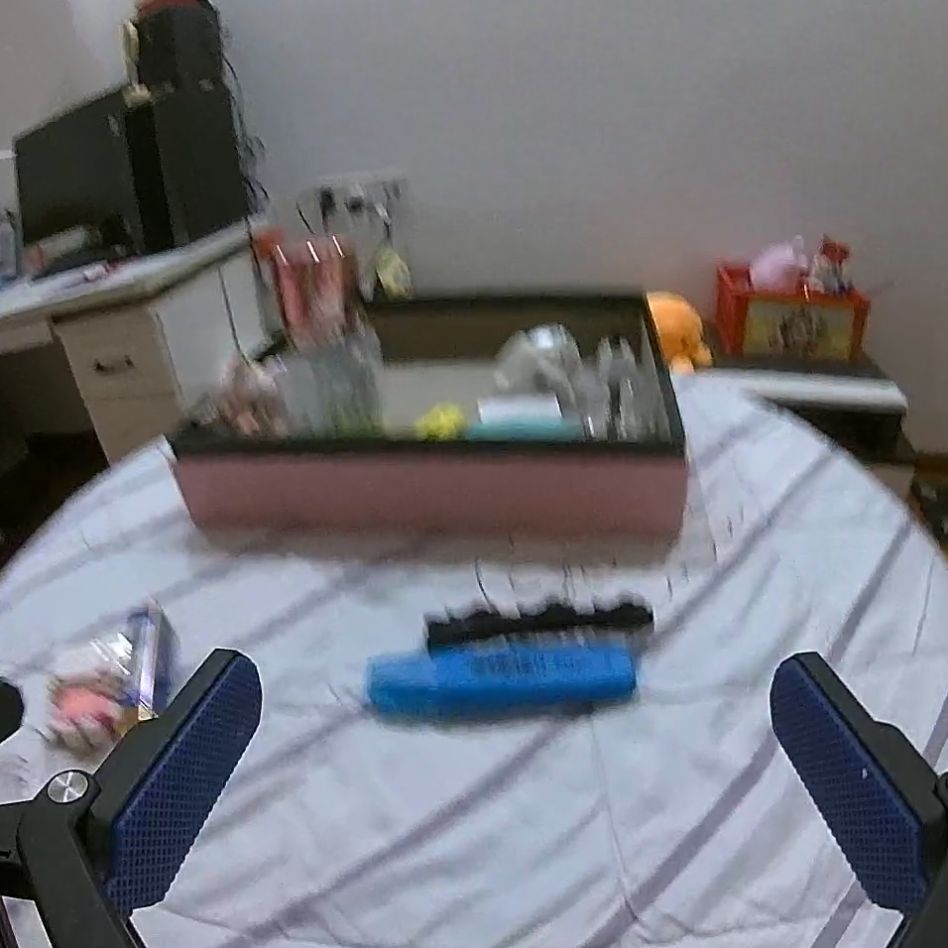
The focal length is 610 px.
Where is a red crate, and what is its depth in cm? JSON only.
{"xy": [807, 325], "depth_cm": 115.7}
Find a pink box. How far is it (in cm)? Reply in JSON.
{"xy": [239, 482], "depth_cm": 30.6}
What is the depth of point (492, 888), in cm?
15.8
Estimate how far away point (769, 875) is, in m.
0.151
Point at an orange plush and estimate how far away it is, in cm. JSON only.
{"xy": [680, 325], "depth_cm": 112.6}
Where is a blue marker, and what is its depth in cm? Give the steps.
Position in the image: (487, 679)
Endpoints: (366, 694), (633, 661)
Size in the image = √((633 − 366)² + (694 − 661)²) = 269 px
Real size ≈ 10.1 cm
Depth = focal length × real size / size in the image = 610 × 10.1 / 269 = 22.9 cm
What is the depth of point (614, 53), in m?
1.070
